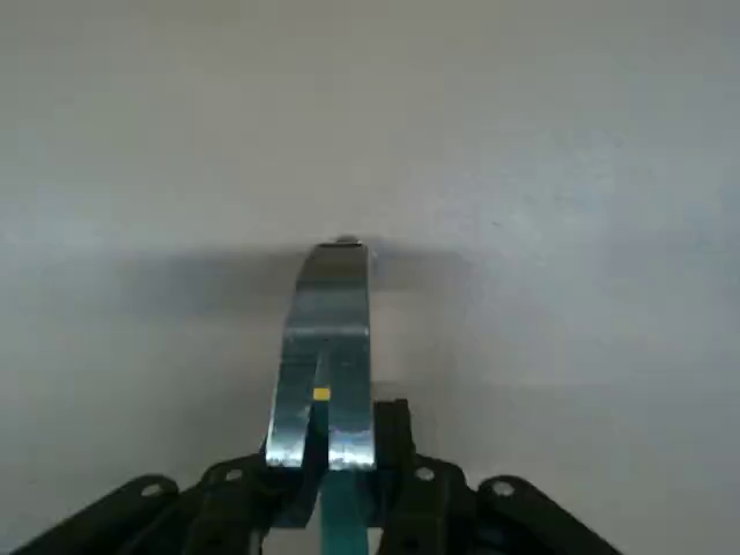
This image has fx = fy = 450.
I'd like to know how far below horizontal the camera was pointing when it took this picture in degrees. 87
